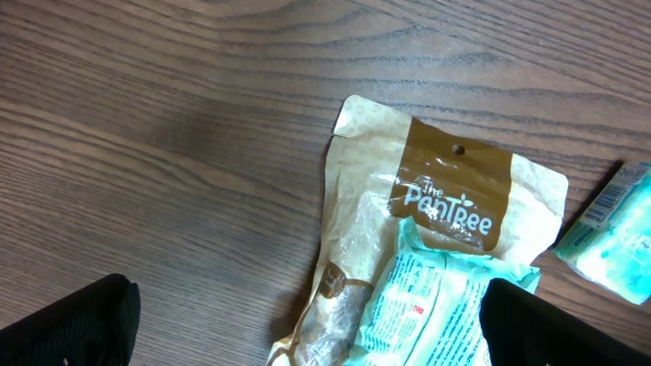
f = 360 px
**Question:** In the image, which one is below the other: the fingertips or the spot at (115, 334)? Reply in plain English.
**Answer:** In the image, the spot at (115, 334) is below the fingertips.

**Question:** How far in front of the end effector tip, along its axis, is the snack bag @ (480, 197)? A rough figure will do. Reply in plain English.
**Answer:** Still 11 cm.

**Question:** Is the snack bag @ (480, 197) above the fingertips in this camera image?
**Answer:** Yes.

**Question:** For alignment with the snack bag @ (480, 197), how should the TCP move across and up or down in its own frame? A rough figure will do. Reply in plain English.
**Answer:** You'd move 11 cm right and 3 cm down.

